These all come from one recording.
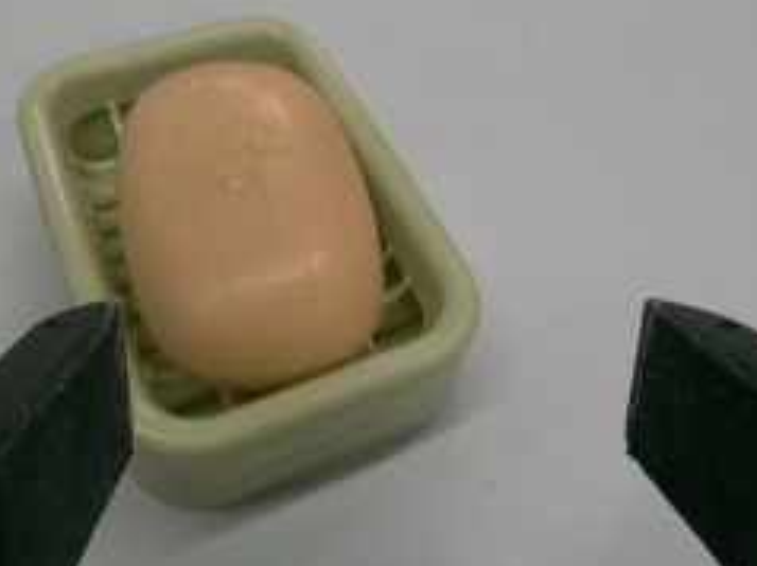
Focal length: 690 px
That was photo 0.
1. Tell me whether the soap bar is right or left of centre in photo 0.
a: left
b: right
a: left
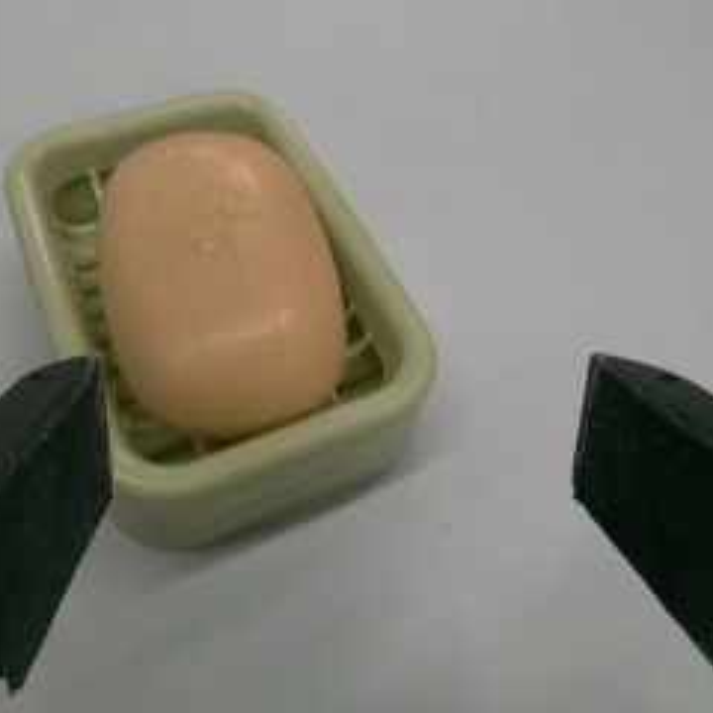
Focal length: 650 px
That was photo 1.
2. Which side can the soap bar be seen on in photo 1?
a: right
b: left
b: left
